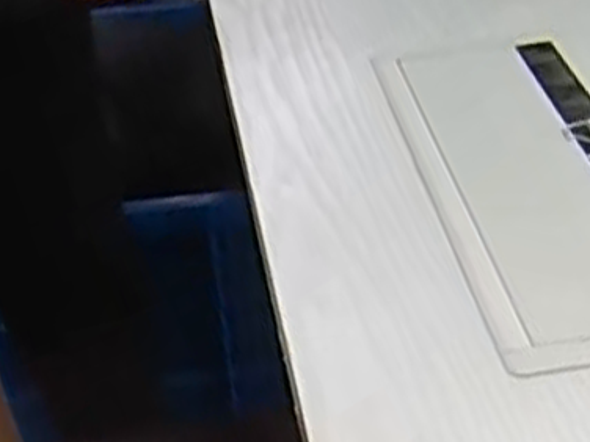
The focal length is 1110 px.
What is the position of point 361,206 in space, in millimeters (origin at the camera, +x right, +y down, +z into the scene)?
(35, -8, 587)

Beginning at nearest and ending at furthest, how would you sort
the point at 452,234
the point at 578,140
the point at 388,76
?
1. the point at 452,234
2. the point at 578,140
3. the point at 388,76

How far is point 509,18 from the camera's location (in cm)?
73.9

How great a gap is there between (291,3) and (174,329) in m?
0.575

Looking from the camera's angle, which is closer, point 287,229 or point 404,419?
point 404,419

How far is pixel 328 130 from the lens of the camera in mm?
634

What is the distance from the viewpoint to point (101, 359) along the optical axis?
4.108ft

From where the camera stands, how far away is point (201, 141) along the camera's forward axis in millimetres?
1130

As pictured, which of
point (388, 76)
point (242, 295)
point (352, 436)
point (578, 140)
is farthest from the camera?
point (242, 295)

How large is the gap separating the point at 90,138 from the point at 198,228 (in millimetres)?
184

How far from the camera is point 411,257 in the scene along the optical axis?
0.553 m

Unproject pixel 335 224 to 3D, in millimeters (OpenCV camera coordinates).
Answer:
(21, 2, 575)

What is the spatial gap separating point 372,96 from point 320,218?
0.380 feet

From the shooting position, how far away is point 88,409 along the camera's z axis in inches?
50.80

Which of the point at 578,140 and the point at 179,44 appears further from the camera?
the point at 179,44

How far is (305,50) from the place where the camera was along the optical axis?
70.8cm

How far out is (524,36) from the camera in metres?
0.717

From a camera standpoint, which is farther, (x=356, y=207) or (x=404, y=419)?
(x=356, y=207)

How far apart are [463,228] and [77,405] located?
82.5cm

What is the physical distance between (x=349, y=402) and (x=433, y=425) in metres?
0.039

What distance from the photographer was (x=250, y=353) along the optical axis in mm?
1211

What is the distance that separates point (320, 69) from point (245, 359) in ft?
1.906

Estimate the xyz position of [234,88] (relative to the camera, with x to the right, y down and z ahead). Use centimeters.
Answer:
(-3.7, -8.2, 68.8)
